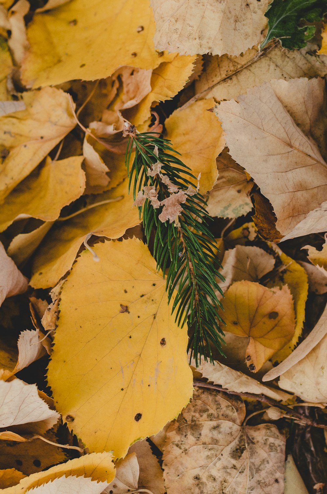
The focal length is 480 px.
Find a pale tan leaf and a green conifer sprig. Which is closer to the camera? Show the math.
Pale tan leaf: at (236, 380), depth ≈ 21.4 cm
Green conifer sprig: at (178, 240), depth ≈ 18.0 cm
Depths: 18.0 < 21.4
Answer: green conifer sprig
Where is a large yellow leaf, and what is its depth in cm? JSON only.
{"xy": [117, 349], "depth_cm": 20.8}
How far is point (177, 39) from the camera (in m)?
0.195
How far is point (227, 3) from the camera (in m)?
0.194
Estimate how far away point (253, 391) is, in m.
0.216
